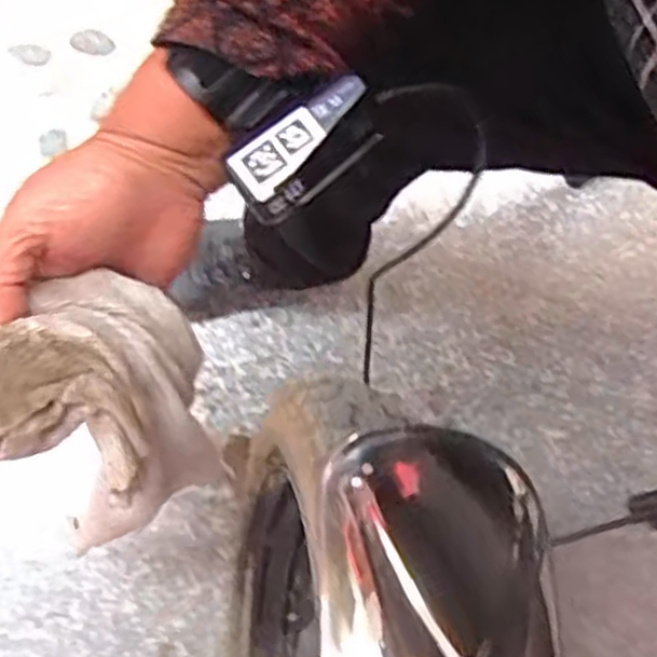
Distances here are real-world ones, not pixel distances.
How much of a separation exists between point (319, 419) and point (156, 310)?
0.587ft

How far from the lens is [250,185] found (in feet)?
1.10

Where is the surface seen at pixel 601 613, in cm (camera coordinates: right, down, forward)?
(24.9, 26.4, 87.9)

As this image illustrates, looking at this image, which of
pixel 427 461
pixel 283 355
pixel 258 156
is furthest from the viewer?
pixel 283 355

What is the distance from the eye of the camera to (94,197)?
0.34 m

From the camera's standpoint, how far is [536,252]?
94.7 centimetres

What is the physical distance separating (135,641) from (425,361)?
396mm

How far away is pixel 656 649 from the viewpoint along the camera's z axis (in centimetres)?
87.2

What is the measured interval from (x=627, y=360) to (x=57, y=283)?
709mm

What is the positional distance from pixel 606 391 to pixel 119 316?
0.67 m

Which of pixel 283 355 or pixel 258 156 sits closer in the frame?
pixel 258 156

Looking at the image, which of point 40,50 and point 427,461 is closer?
point 427,461

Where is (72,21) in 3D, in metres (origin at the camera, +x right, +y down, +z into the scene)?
(-0.297, -0.360, 0.904)

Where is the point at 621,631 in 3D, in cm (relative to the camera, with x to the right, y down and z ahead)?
(26.5, 27.8, 87.5)

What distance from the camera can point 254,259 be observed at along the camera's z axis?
788mm

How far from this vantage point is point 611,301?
3.104ft

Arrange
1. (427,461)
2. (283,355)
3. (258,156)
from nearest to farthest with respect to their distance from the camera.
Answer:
1. (258,156)
2. (427,461)
3. (283,355)

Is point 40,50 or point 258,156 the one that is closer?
point 258,156

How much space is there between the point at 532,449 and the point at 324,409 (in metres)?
0.41

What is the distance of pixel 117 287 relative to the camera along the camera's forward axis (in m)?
0.37

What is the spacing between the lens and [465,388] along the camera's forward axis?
899 mm

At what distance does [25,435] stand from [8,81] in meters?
0.70

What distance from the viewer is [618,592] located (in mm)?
885
